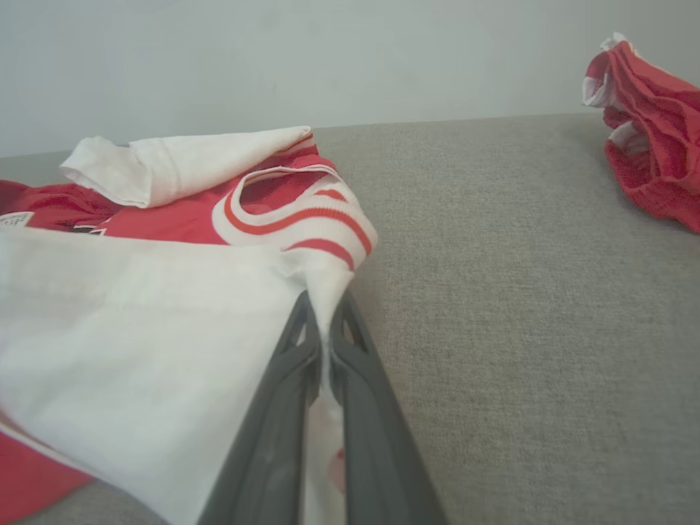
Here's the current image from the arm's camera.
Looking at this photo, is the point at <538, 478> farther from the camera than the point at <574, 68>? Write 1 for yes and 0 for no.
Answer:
0
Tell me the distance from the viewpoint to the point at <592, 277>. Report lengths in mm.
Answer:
174 mm
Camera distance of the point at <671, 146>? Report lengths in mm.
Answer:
183 mm
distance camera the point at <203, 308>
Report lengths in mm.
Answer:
132 mm
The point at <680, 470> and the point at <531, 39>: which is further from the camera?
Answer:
the point at <531, 39>
